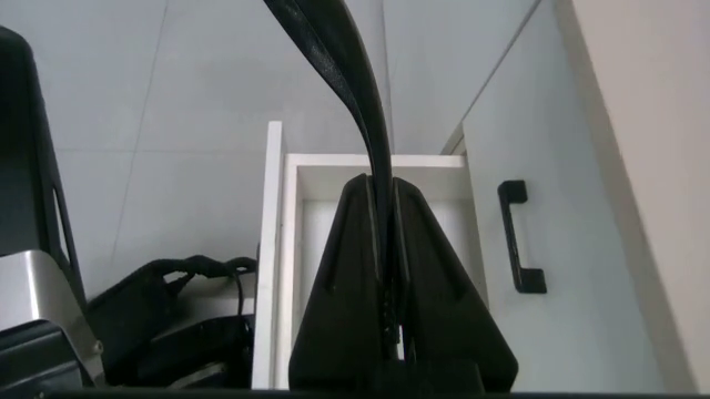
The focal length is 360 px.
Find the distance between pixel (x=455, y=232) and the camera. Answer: About 0.589 metres from the camera.
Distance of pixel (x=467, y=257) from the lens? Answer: The camera is 0.565 metres from pixel (x=467, y=257).
